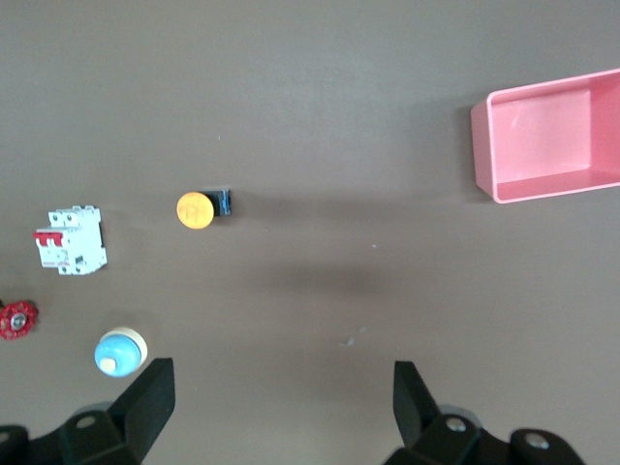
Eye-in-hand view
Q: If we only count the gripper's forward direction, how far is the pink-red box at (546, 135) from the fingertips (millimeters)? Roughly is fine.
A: Around 274 mm
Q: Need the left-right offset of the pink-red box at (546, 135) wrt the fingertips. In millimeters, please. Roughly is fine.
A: Right 280 mm
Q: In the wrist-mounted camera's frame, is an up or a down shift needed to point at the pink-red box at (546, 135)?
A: Up
